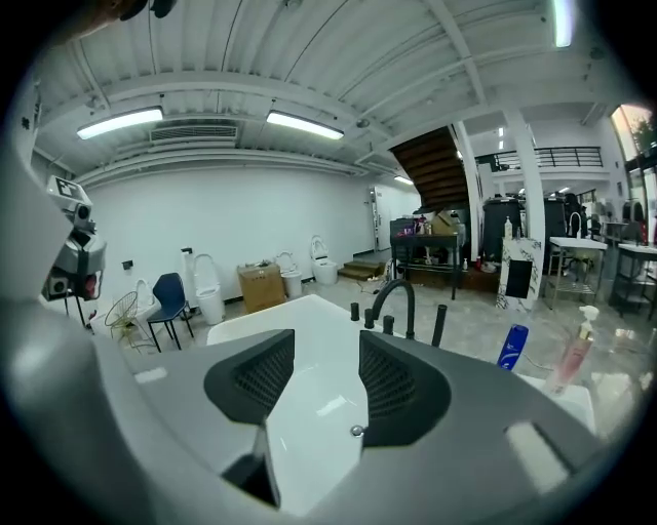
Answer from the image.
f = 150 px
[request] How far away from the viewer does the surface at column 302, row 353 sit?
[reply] approximately 2.5 ft
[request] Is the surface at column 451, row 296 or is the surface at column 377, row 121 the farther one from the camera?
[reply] the surface at column 377, row 121
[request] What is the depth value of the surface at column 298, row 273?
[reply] approximately 9.3 ft
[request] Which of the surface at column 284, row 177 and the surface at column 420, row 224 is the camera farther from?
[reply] the surface at column 284, row 177
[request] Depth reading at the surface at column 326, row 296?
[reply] approximately 8.6 ft
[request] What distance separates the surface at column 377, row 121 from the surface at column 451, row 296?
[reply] approximately 10.1 ft
